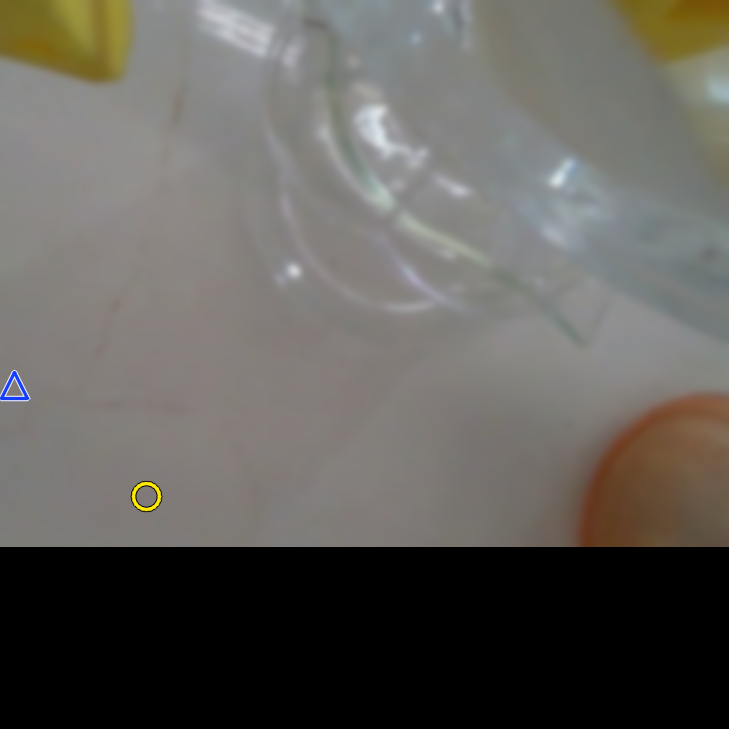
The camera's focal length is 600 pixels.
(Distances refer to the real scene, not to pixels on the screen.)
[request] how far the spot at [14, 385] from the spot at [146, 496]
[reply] 60 mm
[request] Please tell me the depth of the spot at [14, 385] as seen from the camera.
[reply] 201 mm
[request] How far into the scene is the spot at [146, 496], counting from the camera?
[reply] 204 mm
